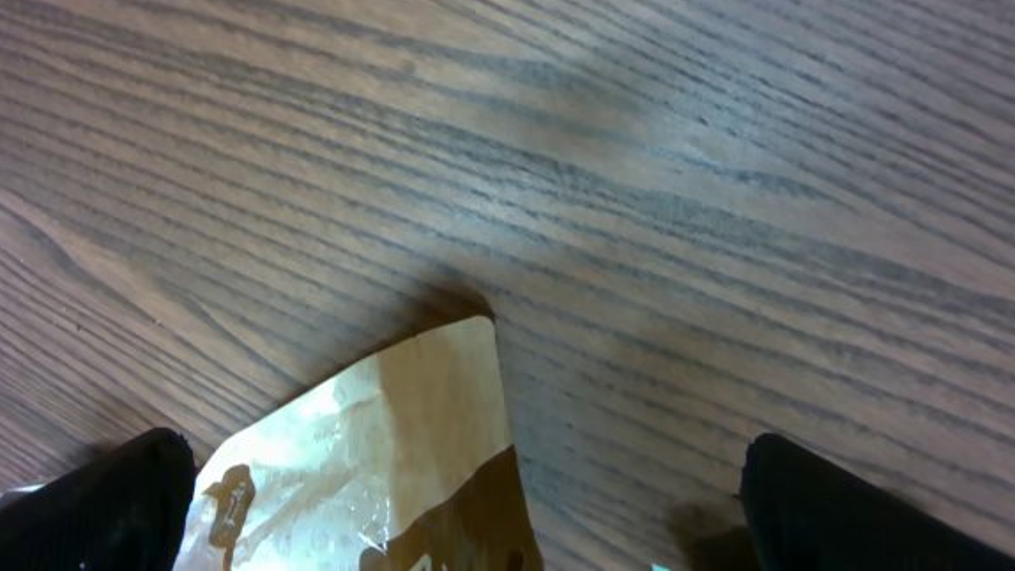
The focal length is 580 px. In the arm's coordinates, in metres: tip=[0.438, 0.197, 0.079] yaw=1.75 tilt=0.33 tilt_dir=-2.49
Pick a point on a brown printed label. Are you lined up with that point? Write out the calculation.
Brown printed label: pixel (473, 534)
Spot straight below the gripper: (514, 328)
Offset right in the image: about -0.008 m
Offset up in the image: about -0.051 m
Image right, in the arm's axes = (cos(yaw), sin(yaw)) = (cos(1.75), sin(1.75)) = (-0.178, 0.984)
Image up, in the arm's axes = (-sin(yaw), cos(yaw)) = (-0.984, -0.178)
Move = offset right * image right + offset up * image up = -0.008 * (-0.178, 0.984) + (-0.051) * (-0.984, -0.178) = (0.052, 0.001) m
Target = tip + move = (0.438, 0.197) + (0.052, 0.001) = (0.490, 0.198) m
Length of the move = sqrt(0.052^2 + 0.001^2) = 0.052 m
Lined up (within 0.02 m)? 0.052 >= 0.02, so no
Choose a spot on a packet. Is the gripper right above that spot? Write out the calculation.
Packet: pixel (363, 483)
Spot straight below the gripper: (514, 328)
Offset right in the image: about -0.034 m
Offset up in the image: about -0.030 m
Image right, in the arm's axes = (cos(yaw), sin(yaw)) = (cos(1.75), sin(1.75)) = (-0.178, 0.984)
Image up, in the arm's axes = (-sin(yaw), cos(yaw)) = (-0.984, -0.178)
Move = offset right * image right + offset up * image up = -0.034 * (-0.178, 0.984) + (-0.030) * (-0.984, -0.178) = (0.036, -0.028) m
Target = tip + move = (0.438, 0.197) + (0.036, -0.028) = (0.474, 0.169) m
Length of the move = sqrt(0.036^2 + (-0.028)^2) = 0.046 m
Lined up (within 0.02 m)? 0.046 >= 0.02, so no
